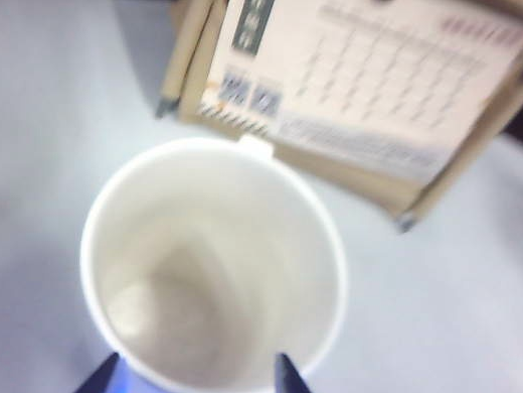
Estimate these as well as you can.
forward gap from the gripper tips along the gripper's pointing direction to the white ceramic cup = 111 mm.
